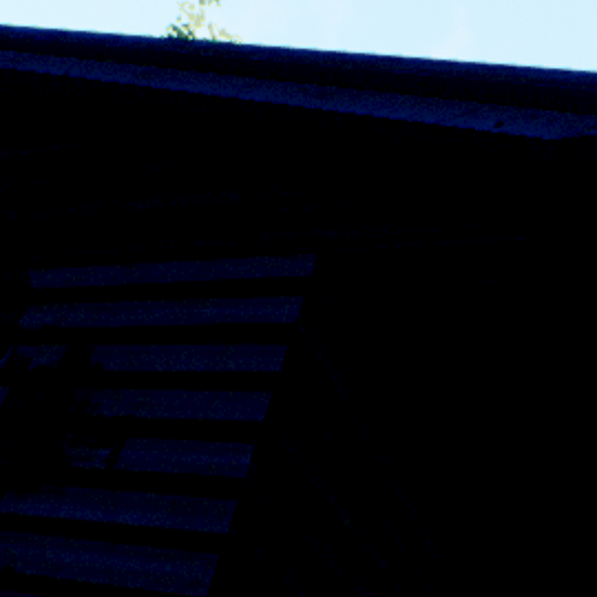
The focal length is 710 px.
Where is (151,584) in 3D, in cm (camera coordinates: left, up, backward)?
(51, -100, -238)

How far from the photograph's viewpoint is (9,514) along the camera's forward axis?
112 inches

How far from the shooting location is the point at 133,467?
9.08ft

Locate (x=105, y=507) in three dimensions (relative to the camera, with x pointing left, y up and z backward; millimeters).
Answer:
(736, -809, -2690)

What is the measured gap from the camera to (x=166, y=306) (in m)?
3.34

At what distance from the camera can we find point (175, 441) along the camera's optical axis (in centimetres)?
278

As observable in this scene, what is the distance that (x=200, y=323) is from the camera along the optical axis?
10.4ft

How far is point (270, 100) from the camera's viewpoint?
3.08 m

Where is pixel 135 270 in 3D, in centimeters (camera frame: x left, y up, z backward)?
(76, 9, -359)

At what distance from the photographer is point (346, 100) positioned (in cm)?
289

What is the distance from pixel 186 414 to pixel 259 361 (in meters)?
0.36

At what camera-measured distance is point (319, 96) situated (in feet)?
9.75

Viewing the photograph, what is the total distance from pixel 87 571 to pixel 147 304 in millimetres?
1291

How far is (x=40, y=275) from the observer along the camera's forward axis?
3.86 metres
